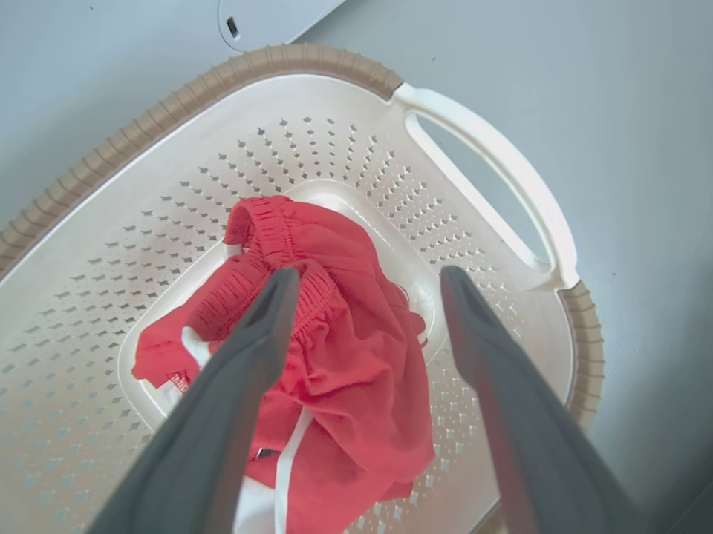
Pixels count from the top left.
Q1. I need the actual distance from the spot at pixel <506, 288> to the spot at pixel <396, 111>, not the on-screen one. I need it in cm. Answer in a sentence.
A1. A string stretched from the spot at pixel <506, 288> to the spot at pixel <396, 111> would measure 13.2 centimeters.

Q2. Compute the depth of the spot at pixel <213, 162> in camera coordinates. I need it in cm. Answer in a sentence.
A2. In this image, the depth of the spot at pixel <213, 162> is roughly 19.0 centimeters.

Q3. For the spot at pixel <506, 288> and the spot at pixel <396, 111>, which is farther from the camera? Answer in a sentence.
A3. Of the spot at pixel <506, 288> and the spot at pixel <396, 111>, the more remote from the camera is the spot at pixel <506, 288>.

